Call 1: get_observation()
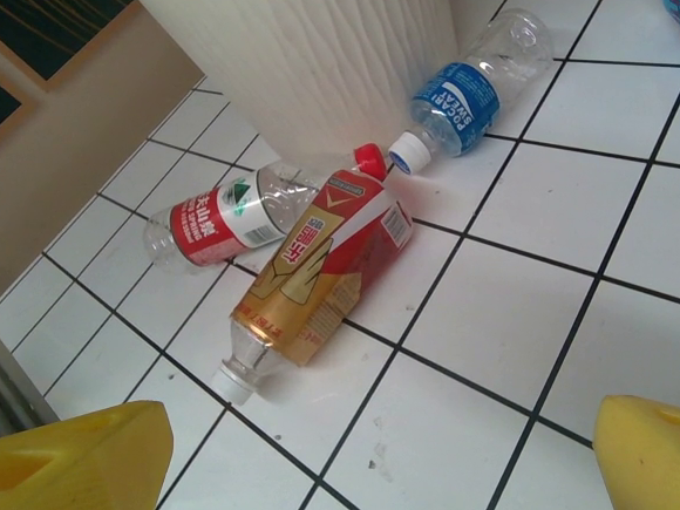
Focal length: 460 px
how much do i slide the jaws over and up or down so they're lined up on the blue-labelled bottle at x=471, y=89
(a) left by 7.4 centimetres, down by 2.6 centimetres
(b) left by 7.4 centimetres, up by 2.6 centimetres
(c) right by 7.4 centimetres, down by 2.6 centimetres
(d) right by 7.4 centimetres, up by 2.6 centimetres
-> (d)
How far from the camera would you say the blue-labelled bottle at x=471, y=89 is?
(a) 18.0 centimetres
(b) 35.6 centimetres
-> (b)
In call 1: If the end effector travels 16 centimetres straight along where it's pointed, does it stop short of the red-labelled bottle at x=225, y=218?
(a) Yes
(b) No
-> (a)
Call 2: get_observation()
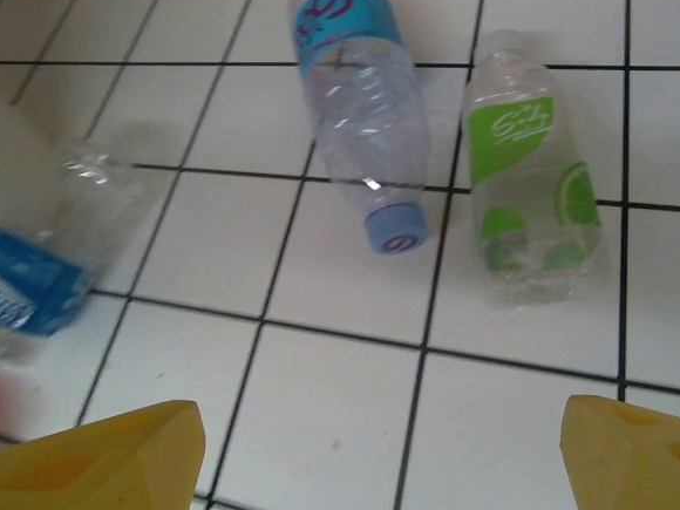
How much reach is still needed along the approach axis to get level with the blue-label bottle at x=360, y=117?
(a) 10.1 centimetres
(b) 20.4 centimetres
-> (b)
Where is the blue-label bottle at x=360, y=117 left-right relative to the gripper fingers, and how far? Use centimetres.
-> left by 0.9 centimetres
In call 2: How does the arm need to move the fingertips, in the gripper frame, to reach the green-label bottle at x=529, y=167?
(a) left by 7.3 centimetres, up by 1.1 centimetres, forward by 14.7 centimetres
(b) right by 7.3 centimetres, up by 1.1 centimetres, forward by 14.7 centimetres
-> (b)
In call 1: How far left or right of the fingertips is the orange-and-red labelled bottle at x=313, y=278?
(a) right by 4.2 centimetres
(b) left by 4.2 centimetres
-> (b)
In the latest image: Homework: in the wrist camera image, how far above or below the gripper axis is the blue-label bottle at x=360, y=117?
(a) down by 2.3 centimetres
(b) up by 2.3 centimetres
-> (b)
